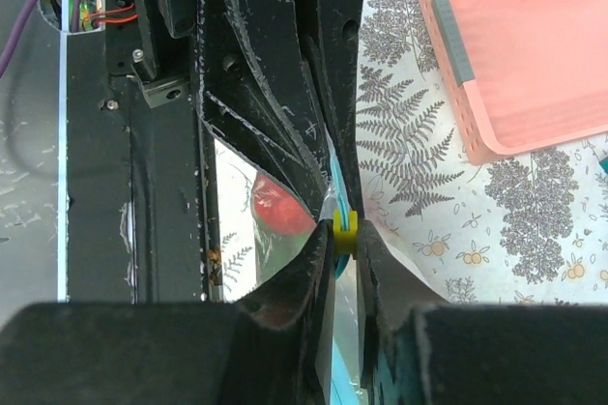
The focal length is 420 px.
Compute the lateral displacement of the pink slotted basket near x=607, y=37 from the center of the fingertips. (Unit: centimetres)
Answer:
26.9 centimetres to the right, more or less.
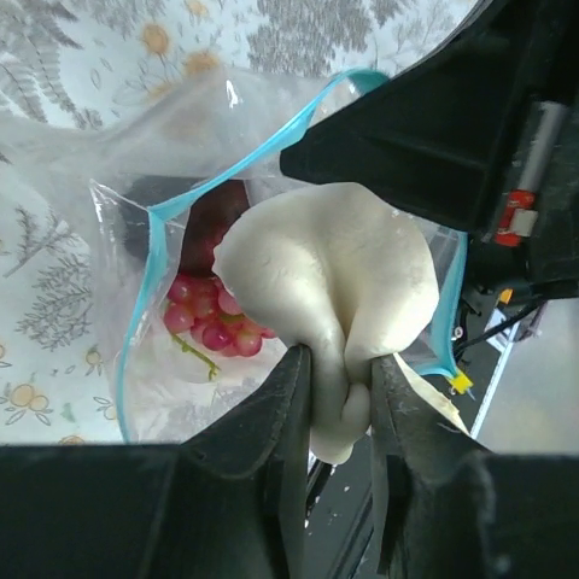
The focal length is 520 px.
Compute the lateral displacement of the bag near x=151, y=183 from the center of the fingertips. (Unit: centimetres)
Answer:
13.1 centimetres to the left, more or less.
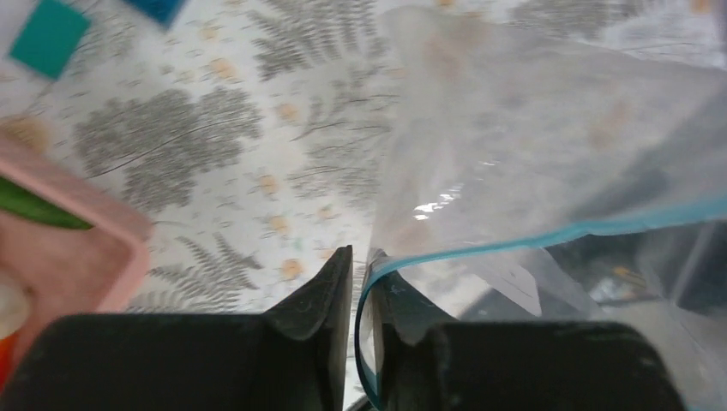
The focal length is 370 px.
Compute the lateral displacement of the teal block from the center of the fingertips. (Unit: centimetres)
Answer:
19.9 centimetres to the left, more or less.
